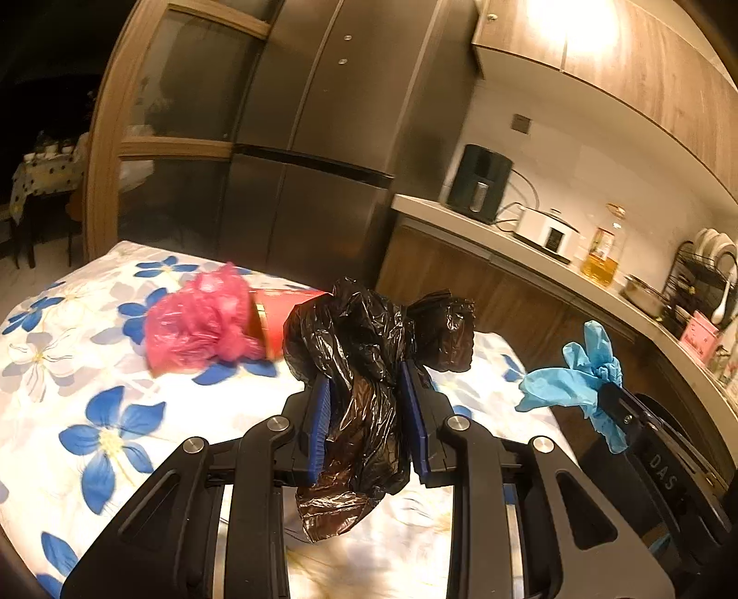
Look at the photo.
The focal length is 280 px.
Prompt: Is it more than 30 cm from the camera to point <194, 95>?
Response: yes

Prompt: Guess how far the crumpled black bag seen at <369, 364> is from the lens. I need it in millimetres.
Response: 109 mm

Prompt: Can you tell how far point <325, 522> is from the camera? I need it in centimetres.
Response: 7.9 cm

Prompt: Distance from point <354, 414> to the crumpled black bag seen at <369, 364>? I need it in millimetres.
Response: 21 mm

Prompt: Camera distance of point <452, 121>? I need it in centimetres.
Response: 99.1 cm

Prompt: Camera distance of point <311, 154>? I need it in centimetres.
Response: 81.0 cm

